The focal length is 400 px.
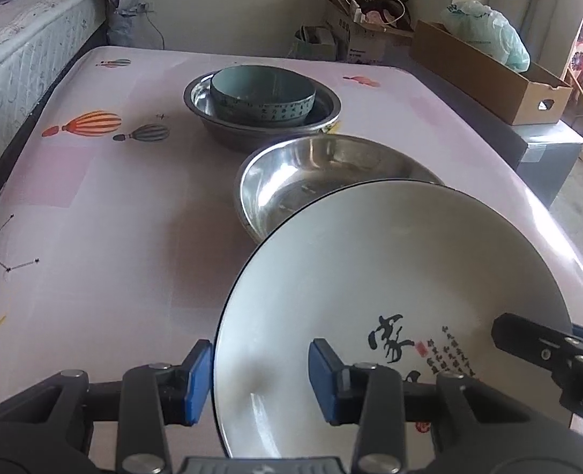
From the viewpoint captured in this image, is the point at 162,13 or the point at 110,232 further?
the point at 162,13

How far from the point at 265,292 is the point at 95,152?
310 millimetres

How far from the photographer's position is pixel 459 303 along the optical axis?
0.188 m

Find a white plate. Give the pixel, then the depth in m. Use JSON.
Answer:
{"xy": [393, 264], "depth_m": 0.192}

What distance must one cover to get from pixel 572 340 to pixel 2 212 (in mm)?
428

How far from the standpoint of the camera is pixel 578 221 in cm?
135.1

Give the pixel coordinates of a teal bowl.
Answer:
[261,95]

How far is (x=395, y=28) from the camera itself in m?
1.505

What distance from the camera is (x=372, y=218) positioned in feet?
0.629

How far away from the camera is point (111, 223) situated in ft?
1.015

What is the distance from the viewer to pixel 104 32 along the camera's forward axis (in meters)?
1.453

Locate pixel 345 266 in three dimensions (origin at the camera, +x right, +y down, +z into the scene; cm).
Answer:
(2.5, 1.4, 18.7)

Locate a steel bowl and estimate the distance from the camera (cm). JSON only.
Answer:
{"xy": [200, 103], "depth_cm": 40.1}

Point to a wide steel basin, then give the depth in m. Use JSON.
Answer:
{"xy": [328, 178], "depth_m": 0.376}

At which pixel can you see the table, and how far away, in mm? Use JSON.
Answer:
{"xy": [87, 221], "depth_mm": 307}

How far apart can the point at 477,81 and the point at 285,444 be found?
965 mm

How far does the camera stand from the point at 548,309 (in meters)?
0.168

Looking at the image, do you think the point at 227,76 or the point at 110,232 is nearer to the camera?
the point at 110,232

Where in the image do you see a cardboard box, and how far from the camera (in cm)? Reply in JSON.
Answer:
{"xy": [489, 71], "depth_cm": 81.2}

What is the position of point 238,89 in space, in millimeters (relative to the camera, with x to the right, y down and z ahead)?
(-60, -173, 444)

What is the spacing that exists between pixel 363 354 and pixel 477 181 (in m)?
0.352

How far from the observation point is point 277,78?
17.72 inches
